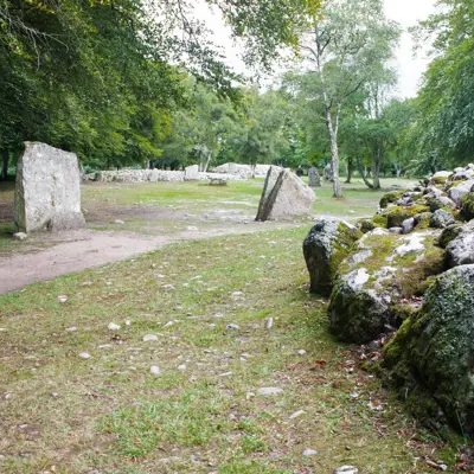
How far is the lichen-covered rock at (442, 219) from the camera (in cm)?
564.1
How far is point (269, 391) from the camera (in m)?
3.74
